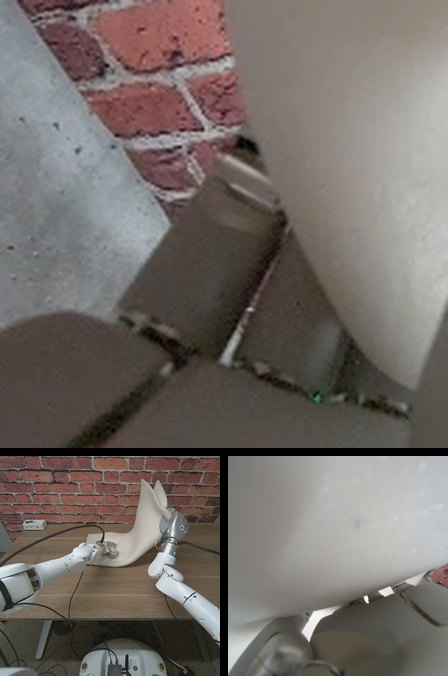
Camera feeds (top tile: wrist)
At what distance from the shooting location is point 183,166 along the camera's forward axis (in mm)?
740

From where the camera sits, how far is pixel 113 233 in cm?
84.5

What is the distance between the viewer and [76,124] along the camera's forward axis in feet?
2.710

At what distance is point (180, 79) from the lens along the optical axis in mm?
659

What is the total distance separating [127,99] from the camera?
703 millimetres

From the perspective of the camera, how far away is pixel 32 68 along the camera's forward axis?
788 millimetres

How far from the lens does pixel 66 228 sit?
2.596 ft
